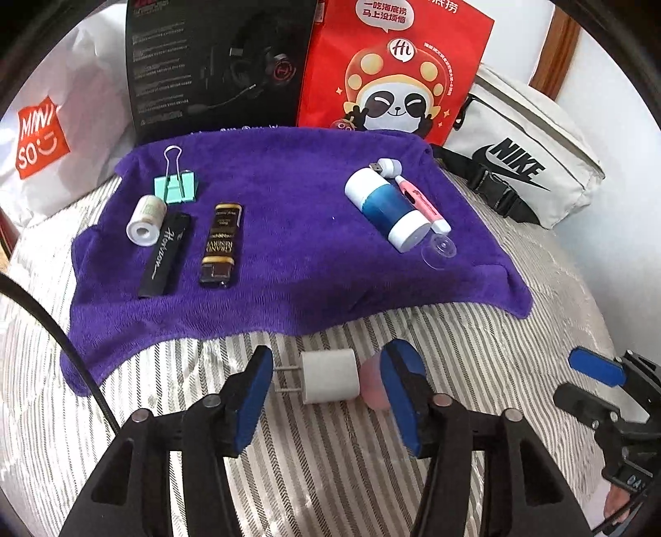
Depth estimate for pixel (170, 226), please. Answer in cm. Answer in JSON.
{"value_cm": 16.5}

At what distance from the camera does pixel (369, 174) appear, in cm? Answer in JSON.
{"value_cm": 20.0}

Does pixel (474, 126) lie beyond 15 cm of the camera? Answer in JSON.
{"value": true}

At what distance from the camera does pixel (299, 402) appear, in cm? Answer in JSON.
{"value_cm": 13.6}

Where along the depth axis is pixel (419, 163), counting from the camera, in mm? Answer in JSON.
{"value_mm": 262}

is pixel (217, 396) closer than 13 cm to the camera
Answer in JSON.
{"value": true}

